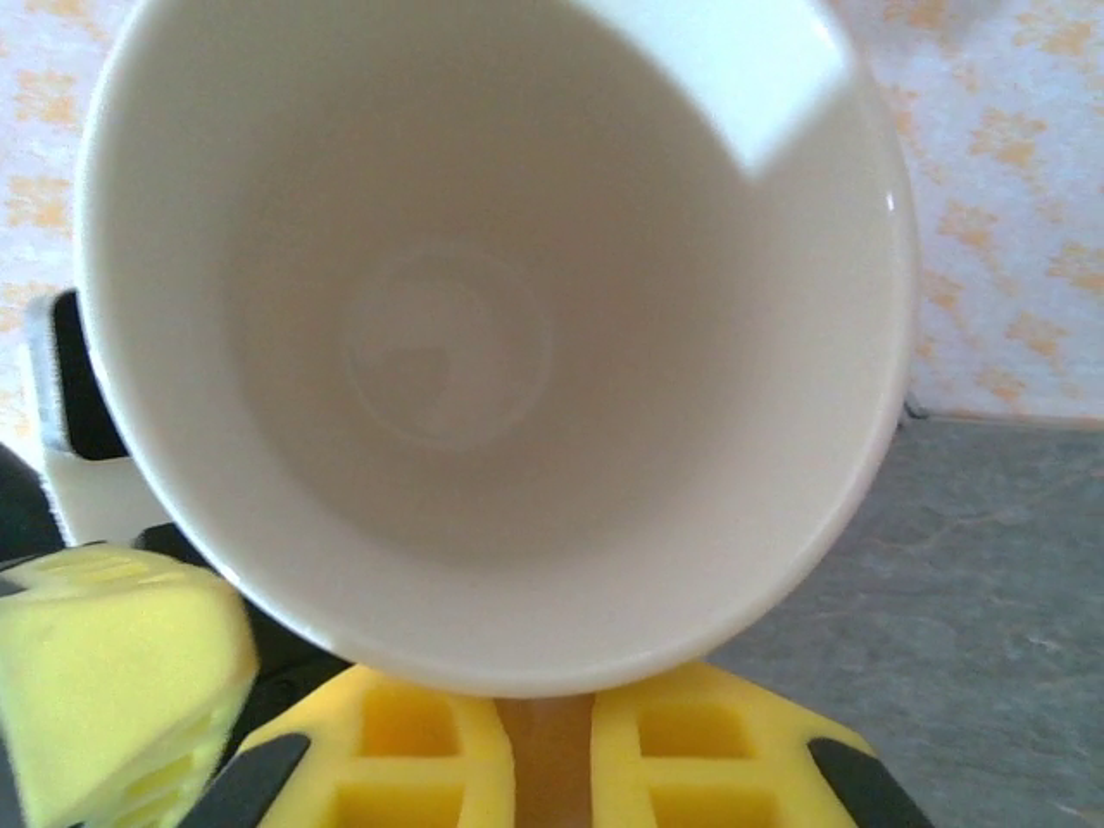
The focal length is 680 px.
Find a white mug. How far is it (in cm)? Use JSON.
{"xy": [501, 309], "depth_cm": 13.4}
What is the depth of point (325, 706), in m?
0.068
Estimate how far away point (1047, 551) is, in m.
0.545
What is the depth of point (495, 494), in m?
0.112
